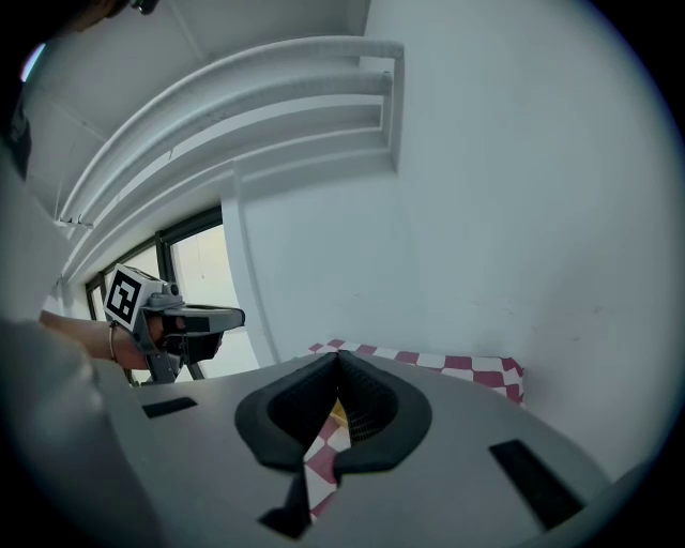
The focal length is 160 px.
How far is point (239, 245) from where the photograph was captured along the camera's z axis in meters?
0.791

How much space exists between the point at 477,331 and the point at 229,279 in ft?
5.002

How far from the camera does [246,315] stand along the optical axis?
2.633 ft

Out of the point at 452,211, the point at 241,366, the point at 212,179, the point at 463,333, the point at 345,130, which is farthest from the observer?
the point at 241,366

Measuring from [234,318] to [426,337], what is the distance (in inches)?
42.49

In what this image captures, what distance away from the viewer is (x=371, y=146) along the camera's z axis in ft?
2.852

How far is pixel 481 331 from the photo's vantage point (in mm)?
497

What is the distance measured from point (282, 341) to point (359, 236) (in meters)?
0.750

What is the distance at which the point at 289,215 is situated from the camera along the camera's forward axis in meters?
0.847

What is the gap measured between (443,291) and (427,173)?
1.849ft

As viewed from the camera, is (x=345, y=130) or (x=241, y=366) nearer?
(x=345, y=130)

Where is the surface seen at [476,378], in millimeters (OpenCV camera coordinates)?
(373, 297, 319)

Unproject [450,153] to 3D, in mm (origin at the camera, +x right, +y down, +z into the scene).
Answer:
(396, -429, 449)

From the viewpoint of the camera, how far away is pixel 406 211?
89.4 cm

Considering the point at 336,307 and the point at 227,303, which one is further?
the point at 227,303

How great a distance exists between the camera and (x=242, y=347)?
1.069 m

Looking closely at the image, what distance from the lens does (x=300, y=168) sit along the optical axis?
0.842 meters
